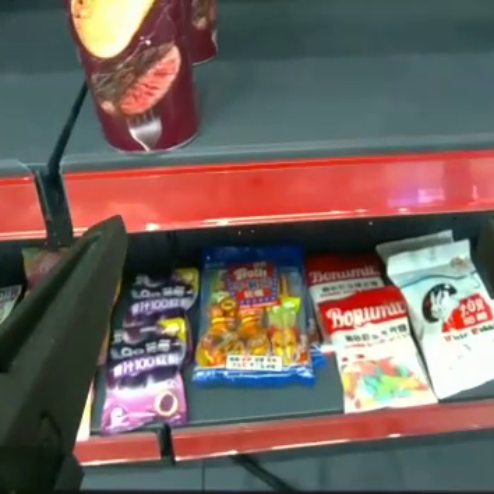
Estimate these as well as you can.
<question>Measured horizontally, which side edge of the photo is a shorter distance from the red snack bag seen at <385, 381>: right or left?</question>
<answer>right</answer>
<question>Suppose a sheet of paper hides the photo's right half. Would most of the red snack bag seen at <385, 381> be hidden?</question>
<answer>yes</answer>
